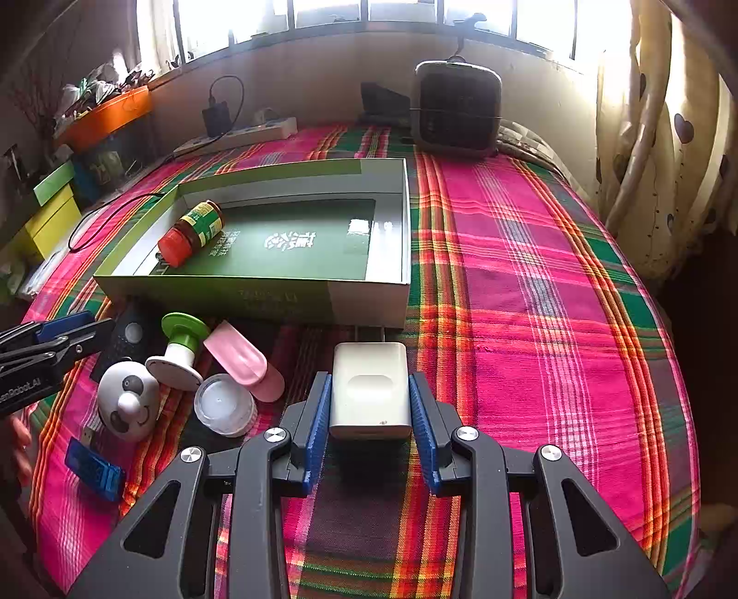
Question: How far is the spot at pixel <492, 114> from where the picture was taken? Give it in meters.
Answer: 0.267 meters

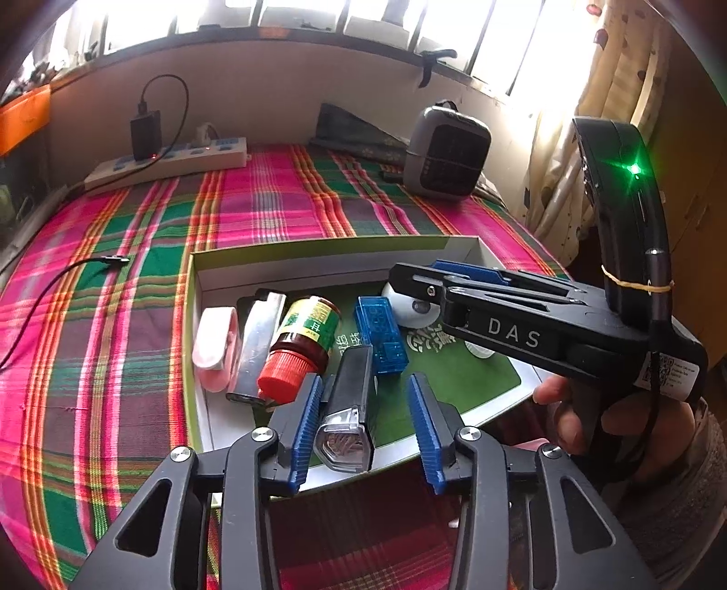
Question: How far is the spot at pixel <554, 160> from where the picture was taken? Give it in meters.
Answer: 0.424 meters

